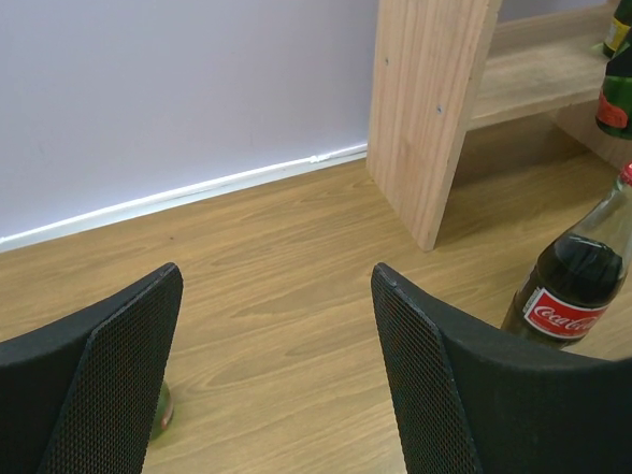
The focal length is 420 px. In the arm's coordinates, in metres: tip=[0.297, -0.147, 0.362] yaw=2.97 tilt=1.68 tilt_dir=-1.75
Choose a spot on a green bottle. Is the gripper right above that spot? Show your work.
Green bottle: pixel (615, 109)
Spot straight below the gripper: below the image
Gap right in the image ≈ 0.319 m
Gap up in the image ≈ 0.275 m
Image right, in the arm's axes = (cos(yaw), sin(yaw)) = (cos(2.97), sin(2.97)) = (-0.985, 0.171)
Image up, in the arm's axes = (-sin(yaw), cos(yaw)) = (-0.171, -0.985)
Move = gap right · image right + gap up · image up = 0.319 · (-0.985, 0.171) + 0.275 · (-0.171, -0.985) = (-0.361, -0.216) m
Target = tip + move = (0.297, -0.147) + (-0.361, -0.216) = (-0.064, -0.363) m
Distance to move = √((-0.361)² + (-0.216)²) = 0.421 m
Lined up (within 0.02 m)? 0.421 ≥ 0.02, so no
